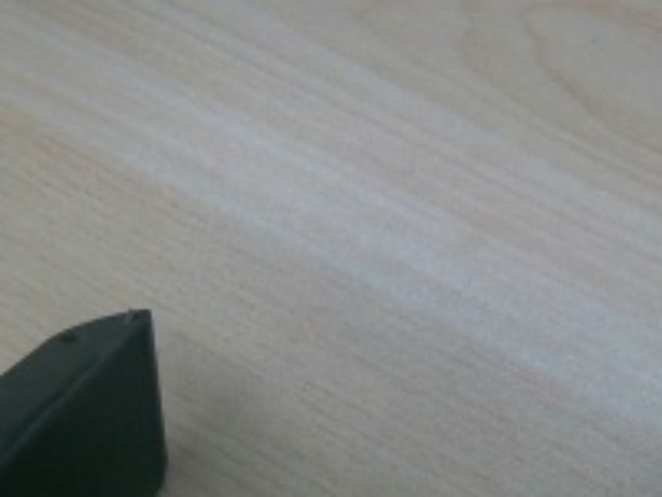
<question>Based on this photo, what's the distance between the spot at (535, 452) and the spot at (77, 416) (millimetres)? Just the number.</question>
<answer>61</answer>
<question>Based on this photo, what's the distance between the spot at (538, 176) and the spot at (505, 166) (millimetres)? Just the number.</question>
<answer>6</answer>
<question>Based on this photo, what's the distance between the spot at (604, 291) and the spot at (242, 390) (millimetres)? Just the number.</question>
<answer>58</answer>
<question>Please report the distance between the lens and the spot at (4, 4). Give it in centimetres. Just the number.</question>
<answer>15.6</answer>
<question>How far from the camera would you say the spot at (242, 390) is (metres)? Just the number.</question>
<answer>0.107</answer>
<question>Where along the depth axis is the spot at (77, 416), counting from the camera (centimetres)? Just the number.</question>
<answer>7.0</answer>
